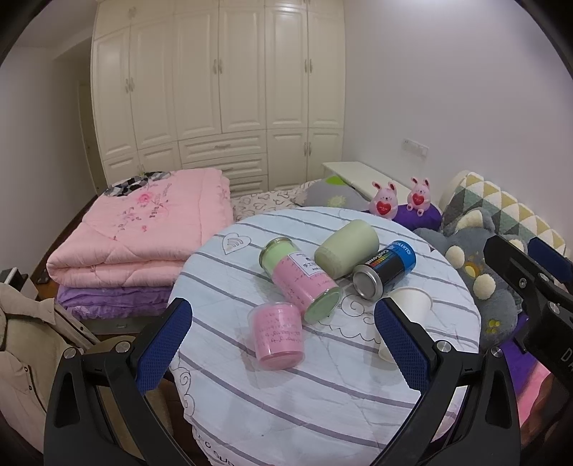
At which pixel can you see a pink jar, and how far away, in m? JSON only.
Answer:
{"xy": [301, 277], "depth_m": 0.292}

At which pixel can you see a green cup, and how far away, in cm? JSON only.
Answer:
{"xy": [346, 248], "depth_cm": 34.9}

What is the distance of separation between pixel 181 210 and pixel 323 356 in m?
0.910

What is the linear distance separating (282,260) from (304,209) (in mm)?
281

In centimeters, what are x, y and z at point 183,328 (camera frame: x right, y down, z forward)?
(-4.8, 4.5, 9.4)

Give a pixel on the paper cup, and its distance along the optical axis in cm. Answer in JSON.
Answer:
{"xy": [408, 308], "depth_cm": 23.4}

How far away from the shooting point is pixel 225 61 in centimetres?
137.3

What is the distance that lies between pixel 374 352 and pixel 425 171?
4.440 ft

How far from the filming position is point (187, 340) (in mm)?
264

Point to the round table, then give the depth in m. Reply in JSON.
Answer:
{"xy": [322, 405], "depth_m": 0.192}

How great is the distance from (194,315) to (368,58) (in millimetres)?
2078

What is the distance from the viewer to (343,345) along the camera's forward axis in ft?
0.857

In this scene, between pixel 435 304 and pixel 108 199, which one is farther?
pixel 108 199

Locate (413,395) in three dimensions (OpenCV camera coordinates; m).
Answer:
(0.163, 0.198, 0.182)

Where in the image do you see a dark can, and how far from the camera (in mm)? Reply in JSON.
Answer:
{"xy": [385, 269], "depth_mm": 304}

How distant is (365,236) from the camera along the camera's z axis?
362 mm

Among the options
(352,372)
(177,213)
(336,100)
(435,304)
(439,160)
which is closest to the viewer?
(352,372)

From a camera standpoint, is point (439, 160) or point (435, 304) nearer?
point (435, 304)

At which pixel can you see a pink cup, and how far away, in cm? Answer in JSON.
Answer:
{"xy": [277, 335], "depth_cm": 22.5}

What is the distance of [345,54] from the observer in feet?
5.066

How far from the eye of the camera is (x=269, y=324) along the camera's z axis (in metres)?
0.235

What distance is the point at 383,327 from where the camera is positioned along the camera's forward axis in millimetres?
94

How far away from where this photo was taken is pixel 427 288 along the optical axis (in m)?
0.331
